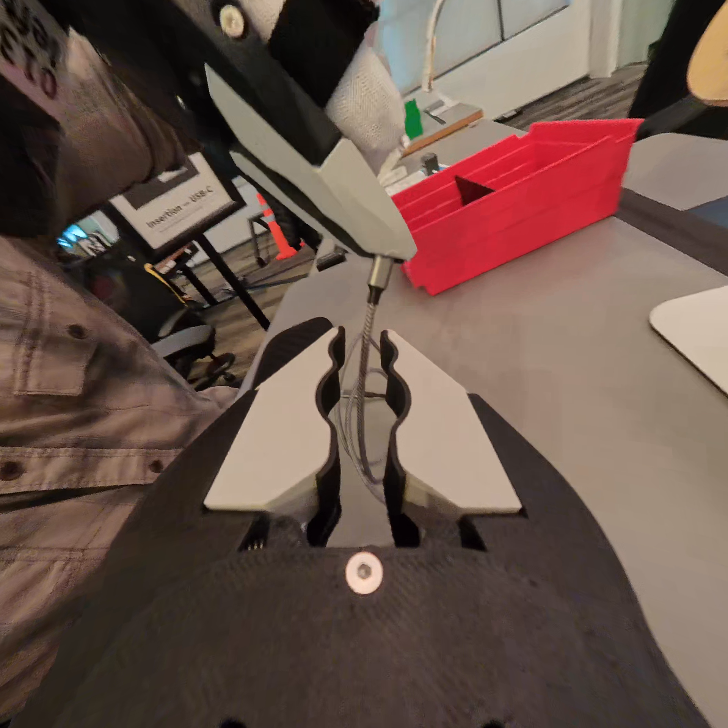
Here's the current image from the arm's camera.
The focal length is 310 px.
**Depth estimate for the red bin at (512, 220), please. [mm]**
Estimated at 388 mm.

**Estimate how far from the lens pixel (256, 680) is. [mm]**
About 39 mm from the camera.

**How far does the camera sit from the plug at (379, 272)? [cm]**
Maybe 14.1 cm.

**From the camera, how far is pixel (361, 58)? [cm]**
Looks like 10.0 cm.

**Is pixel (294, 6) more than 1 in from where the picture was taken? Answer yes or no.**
yes

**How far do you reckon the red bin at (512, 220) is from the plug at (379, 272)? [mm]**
It's about 337 mm.

